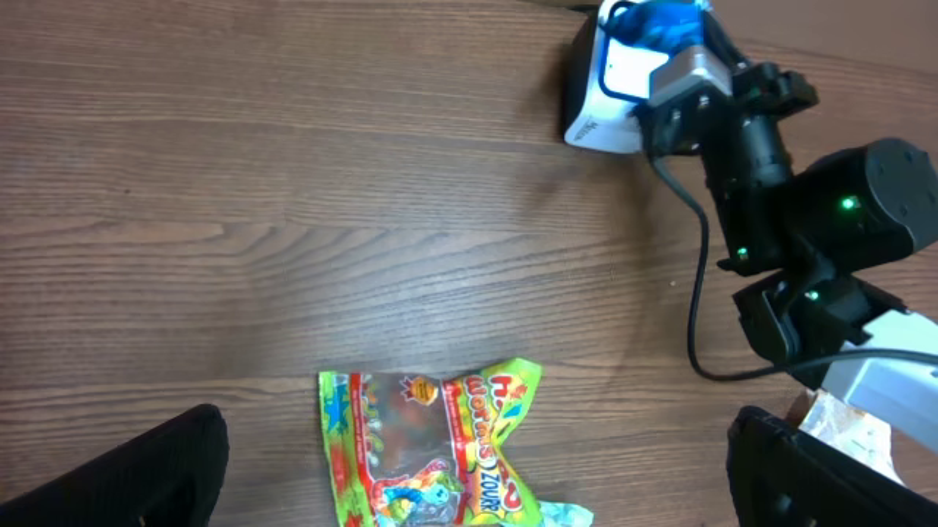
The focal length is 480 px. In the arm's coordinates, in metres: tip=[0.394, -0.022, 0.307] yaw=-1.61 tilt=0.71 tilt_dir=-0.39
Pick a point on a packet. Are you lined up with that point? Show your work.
Packet: at (418, 429)
Where the gripper would land if lowered straight down: (359, 379)
Error right in the picture ≈ 0.043 m
Error up in the picture ≈ -0.036 m
Picture right, in the arm's axes = (cos(yaw), sin(yaw)) = (cos(-1.61), sin(-1.61)) = (-0.039, -0.999)
Picture up, in the arm's axes = (-sin(yaw), cos(yaw)) = (0.999, -0.039)
Move = error right × picture right + error up × picture up = 0.043 × (-0.039, -0.999) + (-0.036) × (0.999, -0.039) = (-0.038, -0.042) m
Target = tip + move = (0.394, -0.022) + (-0.038, -0.042) = (0.356, -0.064) m
Length of the move = √((-0.038)² + (-0.042)²) = 0.057 m
Lined up (within 0.02 m)? 0.057 ≥ 0.02, so no
